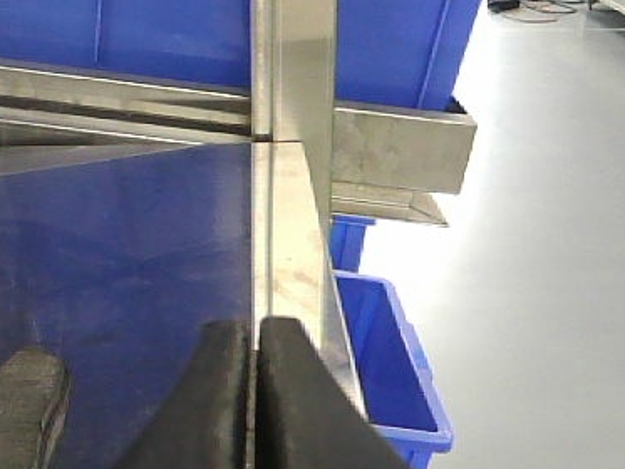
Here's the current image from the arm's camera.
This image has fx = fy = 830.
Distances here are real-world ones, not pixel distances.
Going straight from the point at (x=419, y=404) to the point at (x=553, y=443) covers 0.606 m.
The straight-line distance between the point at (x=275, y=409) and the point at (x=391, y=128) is 0.621 m.
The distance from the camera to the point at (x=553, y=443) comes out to 1.541 m.
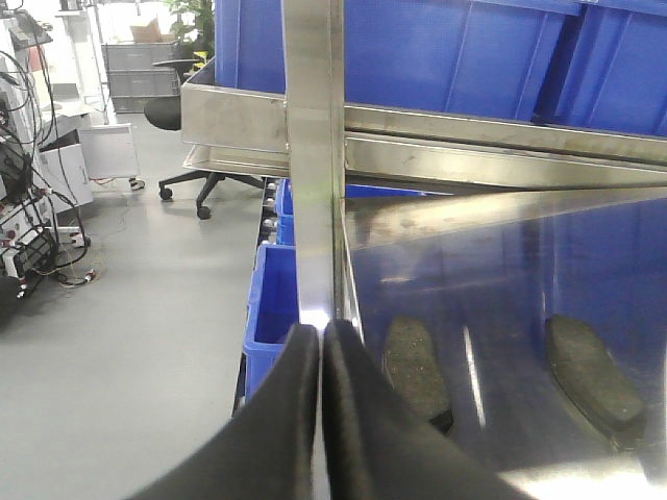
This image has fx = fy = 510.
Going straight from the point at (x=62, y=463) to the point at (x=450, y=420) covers 1.238 m.
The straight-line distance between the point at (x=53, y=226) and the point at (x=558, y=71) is 1.891 m.
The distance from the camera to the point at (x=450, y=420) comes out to 0.291 m.
